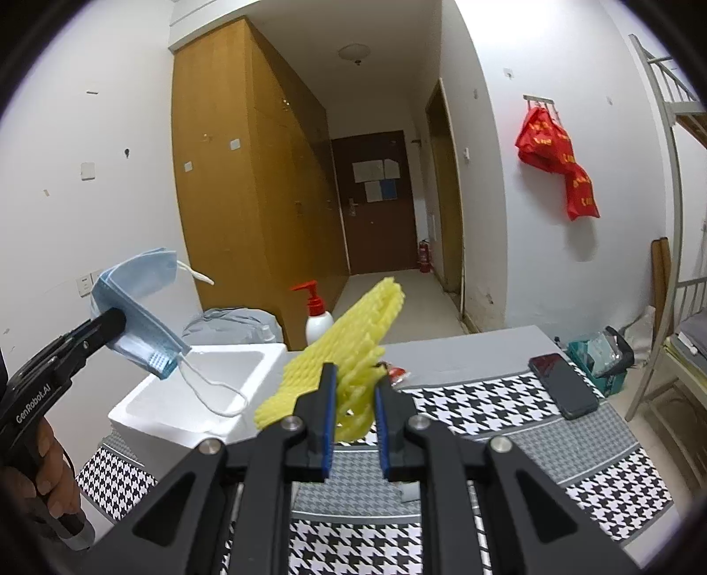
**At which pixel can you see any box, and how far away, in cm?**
(177, 412), 26.7 centimeters

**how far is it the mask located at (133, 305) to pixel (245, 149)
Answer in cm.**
145.8 centimeters

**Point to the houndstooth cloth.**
(508, 412)

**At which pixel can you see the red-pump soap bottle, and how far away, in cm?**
(316, 319), 42.2 centimeters

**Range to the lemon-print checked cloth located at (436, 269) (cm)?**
can't see any lemon-print checked cloth

